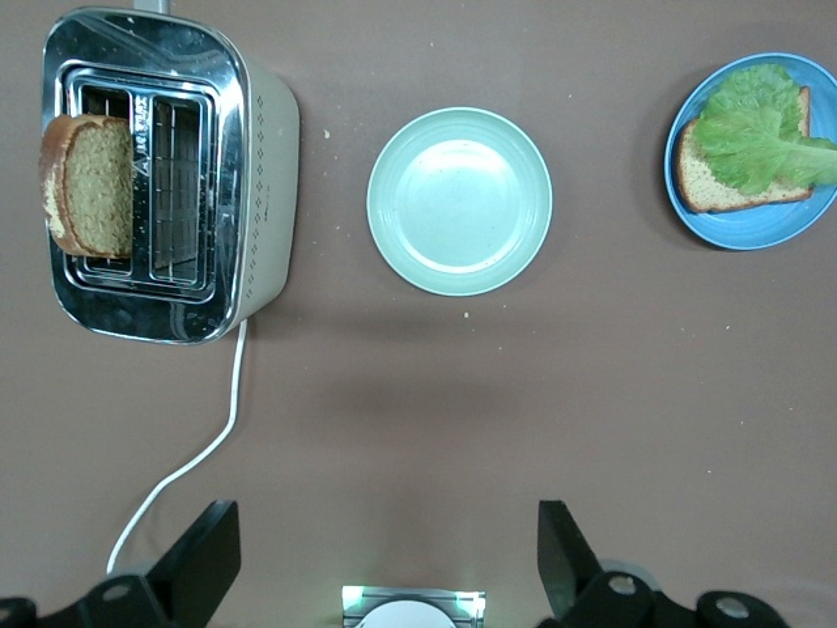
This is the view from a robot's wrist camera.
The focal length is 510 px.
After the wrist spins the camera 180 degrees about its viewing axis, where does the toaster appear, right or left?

Right

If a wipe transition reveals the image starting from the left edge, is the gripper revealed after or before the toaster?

After

